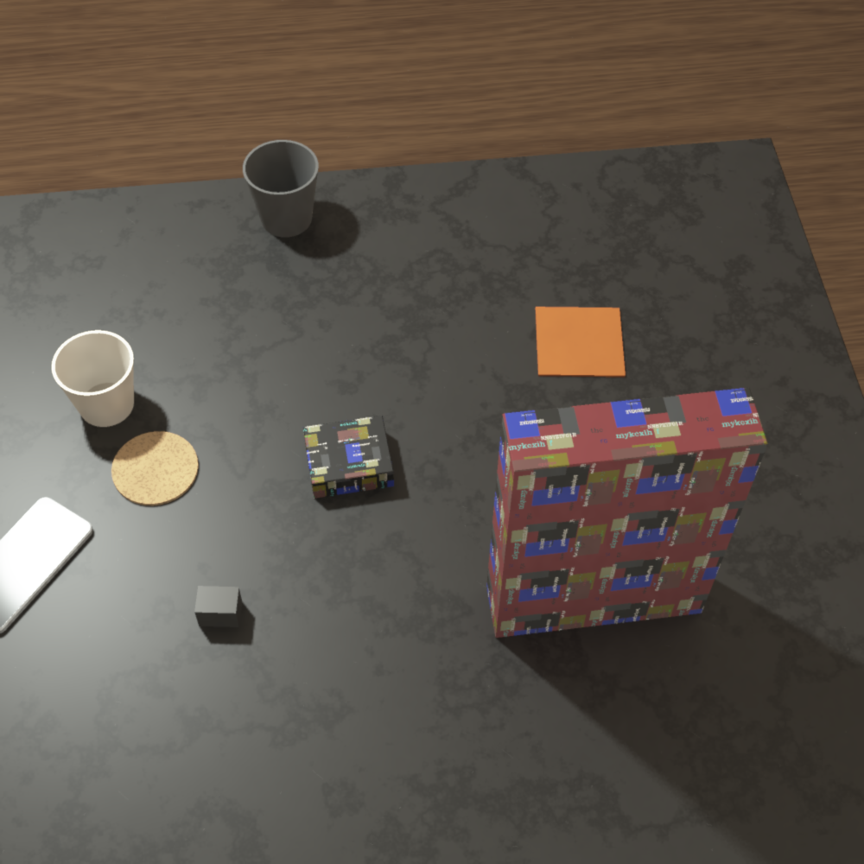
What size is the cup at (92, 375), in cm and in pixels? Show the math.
Real size ≈ 9.8 cm
Edges: (92, 331), (92, 424)
Size in pixels = 424 - 331 = 93 px
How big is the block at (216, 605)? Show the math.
Real size ≈ 4.4 cm
Edges: (195, 605), (241, 607)
Size in pixels = √((241 - 195)² + (607 - 605)²) = 46 px
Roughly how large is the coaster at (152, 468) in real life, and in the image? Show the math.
Real size ≈ 8.9 cm
Edges: (111, 468), (197, 468)
Size in pixels = 197 - 111 = 86 px
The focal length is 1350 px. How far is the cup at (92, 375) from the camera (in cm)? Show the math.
Depth = focal length · real size / size in pixels = 1350 · 9.8 / 93 = 142.3 cm
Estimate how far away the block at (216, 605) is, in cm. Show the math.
Depth = focal length · real size / size in pixels = 1350 · 4.4 / 46 = 129.1 cm
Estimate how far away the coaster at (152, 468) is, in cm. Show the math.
Depth = focal length · real size / size in pixels = 1350 · 8.9 / 86 = 139.7 cm
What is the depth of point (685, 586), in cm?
126.8
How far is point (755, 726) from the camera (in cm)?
126.0
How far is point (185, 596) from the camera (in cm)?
132.9
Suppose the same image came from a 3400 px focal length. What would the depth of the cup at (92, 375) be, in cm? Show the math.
Depth = focal length · real size / size in pixels = 3400 · 9.8 / 93 = 358.3 cm
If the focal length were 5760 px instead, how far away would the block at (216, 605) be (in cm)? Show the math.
Depth = focal length · real size / size in pixels = 5760 · 4.4 / 46 = 551.0 cm
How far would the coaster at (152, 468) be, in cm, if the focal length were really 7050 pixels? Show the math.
Depth = focal length · real size / size in pixels = 7050 · 8.9 / 86 = 729.6 cm
